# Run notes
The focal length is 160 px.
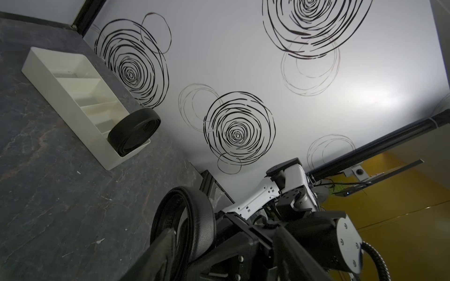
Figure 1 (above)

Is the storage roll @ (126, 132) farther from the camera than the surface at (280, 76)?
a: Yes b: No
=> b: No
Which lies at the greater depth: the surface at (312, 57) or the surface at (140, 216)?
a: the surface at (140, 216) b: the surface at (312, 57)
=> b: the surface at (312, 57)
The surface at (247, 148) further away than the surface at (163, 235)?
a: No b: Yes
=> b: Yes
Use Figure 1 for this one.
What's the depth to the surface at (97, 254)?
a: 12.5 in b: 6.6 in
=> a: 12.5 in
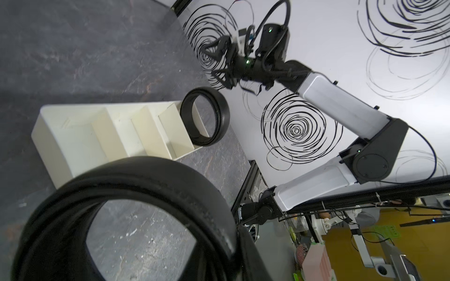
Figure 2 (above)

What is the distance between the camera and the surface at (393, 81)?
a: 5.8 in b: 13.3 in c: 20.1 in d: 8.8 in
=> c: 20.1 in
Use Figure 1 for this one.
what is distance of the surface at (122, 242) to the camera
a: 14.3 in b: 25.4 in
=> a: 14.3 in
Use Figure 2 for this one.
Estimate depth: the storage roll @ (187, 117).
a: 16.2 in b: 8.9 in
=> a: 16.2 in
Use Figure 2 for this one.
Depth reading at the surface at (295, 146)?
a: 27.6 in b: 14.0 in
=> a: 27.6 in
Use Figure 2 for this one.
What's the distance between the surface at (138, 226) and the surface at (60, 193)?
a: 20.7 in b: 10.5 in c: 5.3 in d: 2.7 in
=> b: 10.5 in
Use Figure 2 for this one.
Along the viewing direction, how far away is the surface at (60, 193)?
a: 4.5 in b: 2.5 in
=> b: 2.5 in
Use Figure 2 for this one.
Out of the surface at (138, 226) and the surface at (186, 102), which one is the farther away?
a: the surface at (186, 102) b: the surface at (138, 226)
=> a: the surface at (186, 102)
